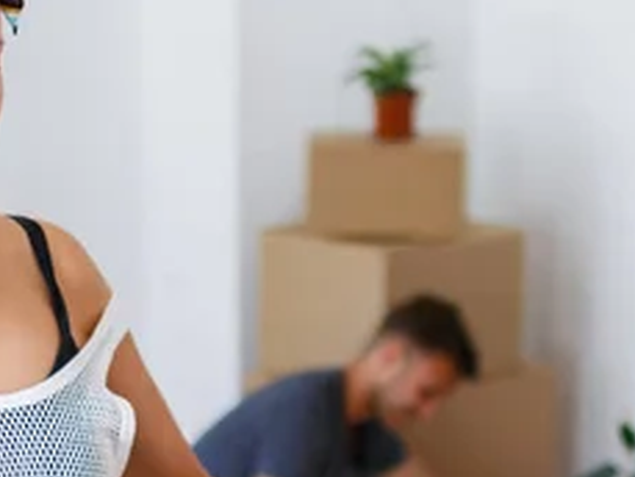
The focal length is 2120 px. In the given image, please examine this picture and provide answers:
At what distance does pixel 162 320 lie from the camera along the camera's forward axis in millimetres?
4680

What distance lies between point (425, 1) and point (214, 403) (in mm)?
960

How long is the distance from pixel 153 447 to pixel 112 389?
60mm

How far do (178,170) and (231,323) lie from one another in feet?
1.26

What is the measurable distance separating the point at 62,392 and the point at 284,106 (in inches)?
115

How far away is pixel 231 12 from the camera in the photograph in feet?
14.2

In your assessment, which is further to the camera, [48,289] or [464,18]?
[464,18]

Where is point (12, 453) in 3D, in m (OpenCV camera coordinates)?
(-0.21, 0.15, 1.44)

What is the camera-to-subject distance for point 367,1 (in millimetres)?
4455

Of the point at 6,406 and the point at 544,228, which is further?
the point at 544,228

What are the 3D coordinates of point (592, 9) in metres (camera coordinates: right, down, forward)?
(0.55, -0.46, 4.34)

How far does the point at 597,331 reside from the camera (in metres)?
4.43

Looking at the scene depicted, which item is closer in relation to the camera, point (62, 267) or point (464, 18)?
point (62, 267)

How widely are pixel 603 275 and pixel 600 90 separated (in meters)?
0.38

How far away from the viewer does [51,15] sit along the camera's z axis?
456 centimetres

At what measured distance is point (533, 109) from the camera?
4.50 metres

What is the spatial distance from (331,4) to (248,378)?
79 centimetres

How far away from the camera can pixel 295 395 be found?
11.2ft

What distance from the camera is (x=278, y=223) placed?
14.3ft

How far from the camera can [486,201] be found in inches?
182

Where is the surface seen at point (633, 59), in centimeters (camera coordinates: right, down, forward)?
(62, -35, 425)
